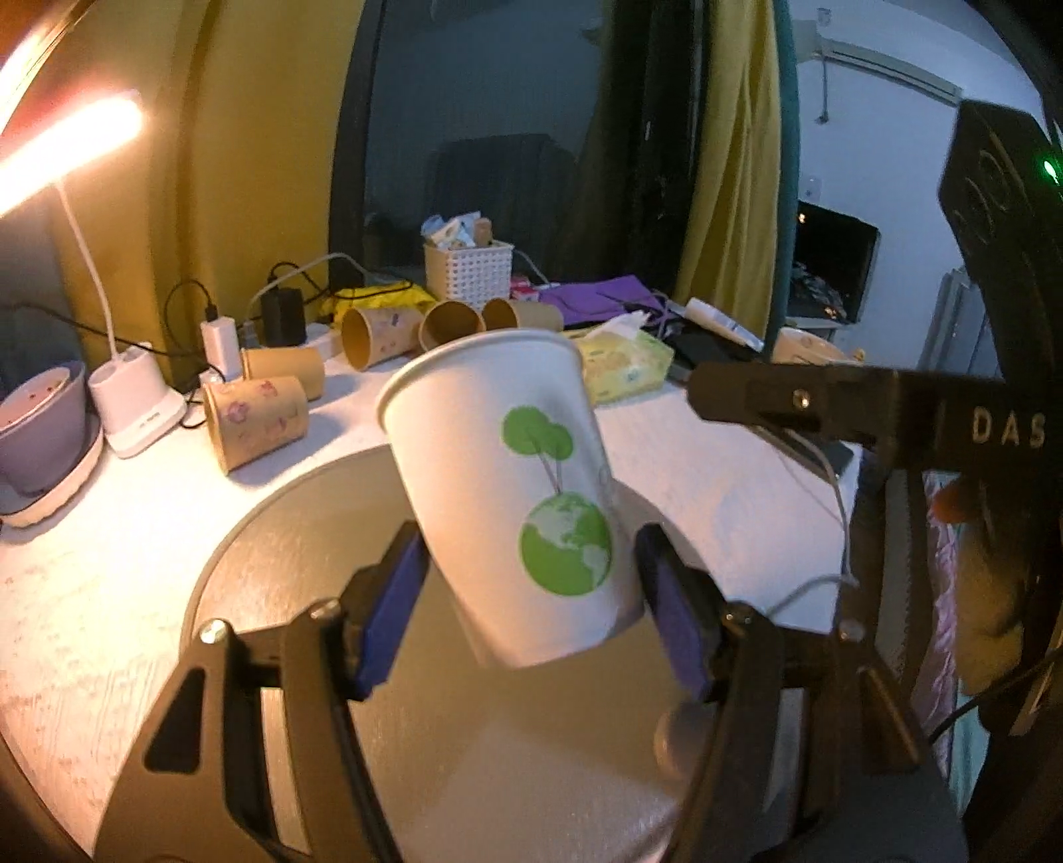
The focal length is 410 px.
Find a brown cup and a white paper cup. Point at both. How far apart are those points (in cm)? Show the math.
Brown cup: at (252, 417), depth ≈ 25.4 cm
White paper cup: at (489, 423), depth ≈ 9.9 cm
Difference across the image ≈ 19.7 cm
Depth difference = 25.4 − 9.9 = 15.5 cm
Total distance = √(difference across the image² + depth difference²) = √(19.7² + 15.5²) = 25.1 cm
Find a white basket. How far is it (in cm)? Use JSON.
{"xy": [474, 277], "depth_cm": 49.9}
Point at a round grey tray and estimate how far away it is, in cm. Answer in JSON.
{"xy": [499, 765], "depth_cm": 12.9}
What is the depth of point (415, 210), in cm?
57.5
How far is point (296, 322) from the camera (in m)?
0.40
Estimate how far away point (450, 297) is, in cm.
49.9
